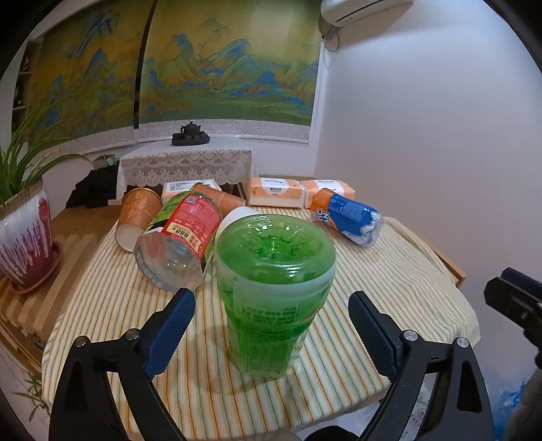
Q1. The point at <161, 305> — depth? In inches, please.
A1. 7.5

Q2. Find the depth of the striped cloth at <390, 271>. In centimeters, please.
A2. 28.4

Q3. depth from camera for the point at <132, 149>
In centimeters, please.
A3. 136.1

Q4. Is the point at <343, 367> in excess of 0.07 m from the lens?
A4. Yes.

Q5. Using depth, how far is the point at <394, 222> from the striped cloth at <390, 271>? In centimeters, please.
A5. 24.0

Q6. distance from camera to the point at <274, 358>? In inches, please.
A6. 4.8

